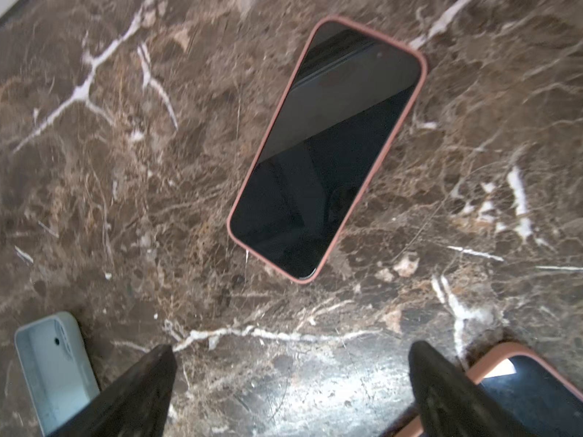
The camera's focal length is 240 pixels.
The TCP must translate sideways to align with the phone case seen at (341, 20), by 1.3 inches to the right.
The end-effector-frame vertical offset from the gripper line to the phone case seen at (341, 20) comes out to 4.7 inches up.
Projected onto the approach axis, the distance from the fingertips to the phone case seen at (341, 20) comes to 4.7 inches.
